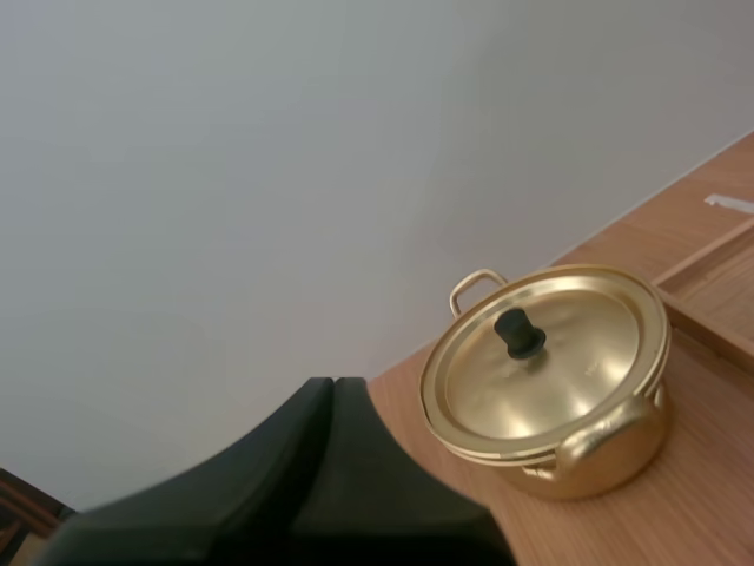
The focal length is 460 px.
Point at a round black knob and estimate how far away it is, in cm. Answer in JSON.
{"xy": [524, 339], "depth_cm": 29.4}
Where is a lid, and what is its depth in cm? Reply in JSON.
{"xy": [569, 341], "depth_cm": 28.6}
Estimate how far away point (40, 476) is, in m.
0.535
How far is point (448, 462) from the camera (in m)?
0.371
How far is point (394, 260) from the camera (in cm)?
48.5
